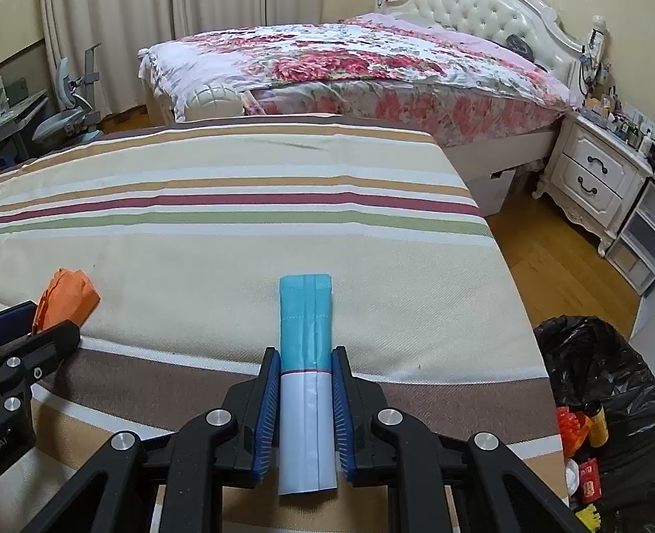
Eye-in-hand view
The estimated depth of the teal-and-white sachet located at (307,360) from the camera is 0.11 meters.
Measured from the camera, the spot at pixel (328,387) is 0.11 meters away.
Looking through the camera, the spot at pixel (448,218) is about 0.20 meters away.
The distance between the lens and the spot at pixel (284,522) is 0.08 meters.
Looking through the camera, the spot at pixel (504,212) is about 1.34 meters away.
